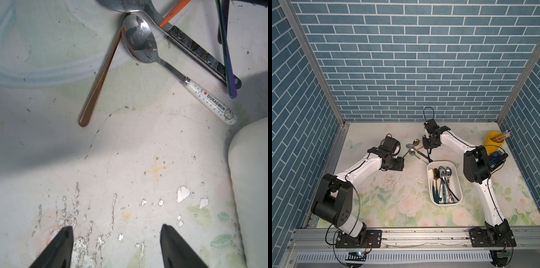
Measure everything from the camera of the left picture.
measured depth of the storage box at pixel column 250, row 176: 7.2 inches.
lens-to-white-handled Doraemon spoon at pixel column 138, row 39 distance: 6.7 inches.
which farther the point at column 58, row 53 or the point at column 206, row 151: The point at column 206, row 151.
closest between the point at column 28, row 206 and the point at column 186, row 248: The point at column 186, row 248.
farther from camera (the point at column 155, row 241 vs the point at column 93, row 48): The point at column 155, row 241.
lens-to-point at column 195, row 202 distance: 8.1 inches.
